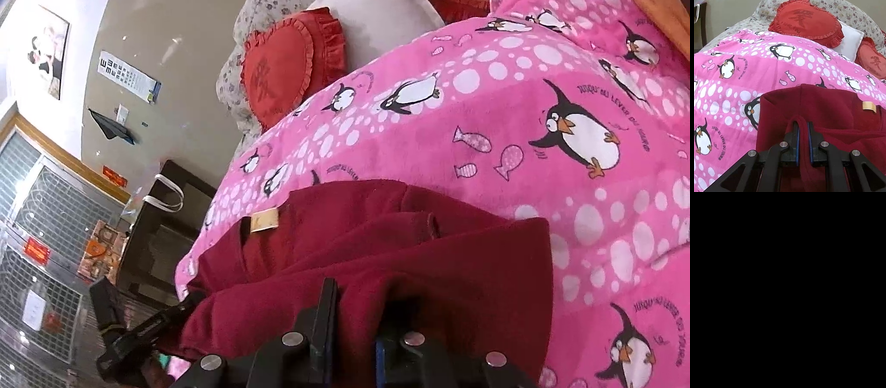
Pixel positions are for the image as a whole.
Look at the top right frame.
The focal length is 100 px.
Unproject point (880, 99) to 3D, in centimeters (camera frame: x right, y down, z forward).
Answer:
(25.8, 0.7, 20.6)

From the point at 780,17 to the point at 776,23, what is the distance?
0.147 ft

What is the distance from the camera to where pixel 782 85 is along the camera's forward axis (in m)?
0.17

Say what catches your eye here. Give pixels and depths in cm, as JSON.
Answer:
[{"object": "white pillow", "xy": [850, 38], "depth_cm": 49.8}, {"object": "pink penguin blanket", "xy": [729, 85], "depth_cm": 15.3}, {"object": "dark red garment", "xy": [837, 111], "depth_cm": 14.5}, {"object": "tan label", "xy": [868, 106], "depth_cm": 16.6}]

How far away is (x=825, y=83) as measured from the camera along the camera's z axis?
0.623 ft

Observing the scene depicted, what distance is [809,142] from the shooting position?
3.21 inches

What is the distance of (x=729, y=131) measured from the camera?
0.13 meters

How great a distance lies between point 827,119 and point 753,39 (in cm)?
34.1

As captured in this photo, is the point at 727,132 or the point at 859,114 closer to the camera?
the point at 727,132

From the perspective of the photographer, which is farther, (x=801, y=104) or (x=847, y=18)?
(x=847, y=18)

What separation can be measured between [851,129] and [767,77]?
0.16 m

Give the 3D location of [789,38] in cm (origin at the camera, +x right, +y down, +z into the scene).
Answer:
(-0.5, -15.7, 24.5)

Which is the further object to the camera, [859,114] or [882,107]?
[882,107]

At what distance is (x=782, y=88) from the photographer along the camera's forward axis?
0.17 m

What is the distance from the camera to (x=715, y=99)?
0.14 m

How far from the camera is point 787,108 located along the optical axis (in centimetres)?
13.3

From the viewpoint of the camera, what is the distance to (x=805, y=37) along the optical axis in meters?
0.44

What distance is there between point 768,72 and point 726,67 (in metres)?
0.09
